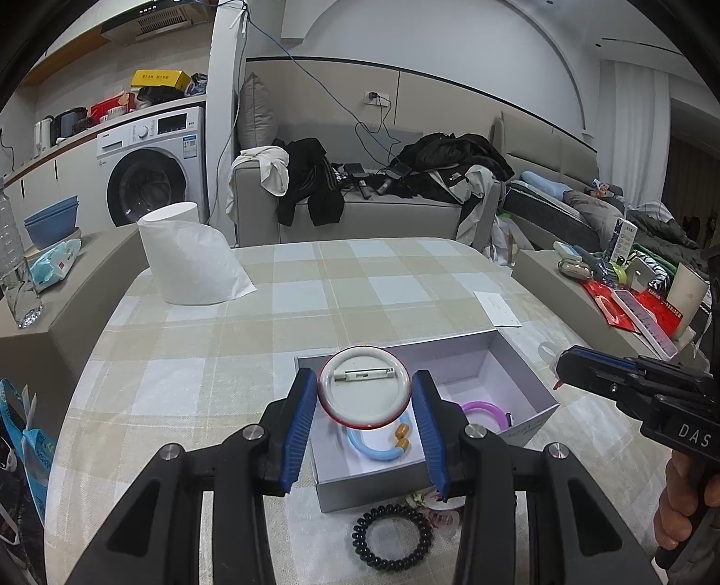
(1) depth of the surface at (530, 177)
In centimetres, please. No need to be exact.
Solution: 183
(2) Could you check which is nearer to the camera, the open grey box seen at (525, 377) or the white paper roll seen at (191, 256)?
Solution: open grey box
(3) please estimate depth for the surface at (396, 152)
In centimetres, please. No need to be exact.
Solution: 162
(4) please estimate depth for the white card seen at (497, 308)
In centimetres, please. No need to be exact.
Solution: 39
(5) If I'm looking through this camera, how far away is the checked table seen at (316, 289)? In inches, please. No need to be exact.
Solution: 16
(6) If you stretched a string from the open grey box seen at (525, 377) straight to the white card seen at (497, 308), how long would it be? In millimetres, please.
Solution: 204
